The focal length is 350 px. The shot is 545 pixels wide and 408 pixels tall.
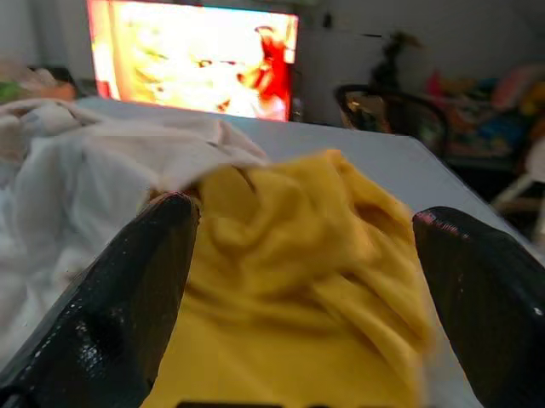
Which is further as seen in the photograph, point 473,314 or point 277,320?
point 277,320

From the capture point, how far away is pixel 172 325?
0.08 m

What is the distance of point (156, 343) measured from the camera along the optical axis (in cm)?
7.1

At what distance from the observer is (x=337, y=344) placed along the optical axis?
0.19 metres

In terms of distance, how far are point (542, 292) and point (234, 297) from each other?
15.9 cm

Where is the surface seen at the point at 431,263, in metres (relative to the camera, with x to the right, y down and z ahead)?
(0.043, 0.017, 0.093)

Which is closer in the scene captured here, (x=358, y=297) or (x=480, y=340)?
(x=480, y=340)

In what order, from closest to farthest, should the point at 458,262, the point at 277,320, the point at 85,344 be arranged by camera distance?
the point at 85,344 → the point at 458,262 → the point at 277,320

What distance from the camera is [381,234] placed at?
0.21 meters

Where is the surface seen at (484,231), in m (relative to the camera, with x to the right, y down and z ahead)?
(0.048, 0.007, 0.078)

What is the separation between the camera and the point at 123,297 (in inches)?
2.39

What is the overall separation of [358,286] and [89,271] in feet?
0.54

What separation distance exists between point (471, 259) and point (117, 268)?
7.2 centimetres

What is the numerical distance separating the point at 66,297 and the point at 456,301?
0.08 m

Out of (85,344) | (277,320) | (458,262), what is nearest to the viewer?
(85,344)

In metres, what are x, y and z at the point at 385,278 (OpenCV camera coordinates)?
(0.066, 0.045, 0.198)

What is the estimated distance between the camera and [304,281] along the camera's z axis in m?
0.20

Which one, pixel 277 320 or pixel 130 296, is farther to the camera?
pixel 277 320

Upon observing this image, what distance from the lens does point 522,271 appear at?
65 millimetres

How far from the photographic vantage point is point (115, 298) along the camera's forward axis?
0.197ft

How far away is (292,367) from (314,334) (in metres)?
0.02

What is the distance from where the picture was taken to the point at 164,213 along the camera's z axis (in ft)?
0.27

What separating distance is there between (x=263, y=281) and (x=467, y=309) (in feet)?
0.45
